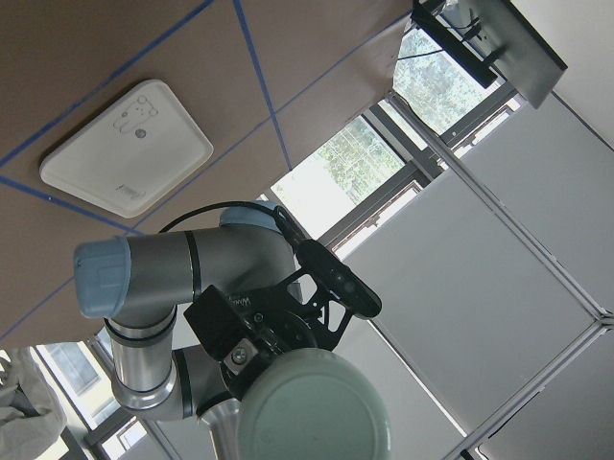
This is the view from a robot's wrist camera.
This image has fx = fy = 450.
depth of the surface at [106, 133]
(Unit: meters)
0.659
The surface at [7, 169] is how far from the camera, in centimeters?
58.6
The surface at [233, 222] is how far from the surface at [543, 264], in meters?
1.054
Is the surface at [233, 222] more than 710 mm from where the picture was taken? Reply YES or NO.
NO
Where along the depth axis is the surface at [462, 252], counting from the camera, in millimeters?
2348
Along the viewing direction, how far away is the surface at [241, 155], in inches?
40.9
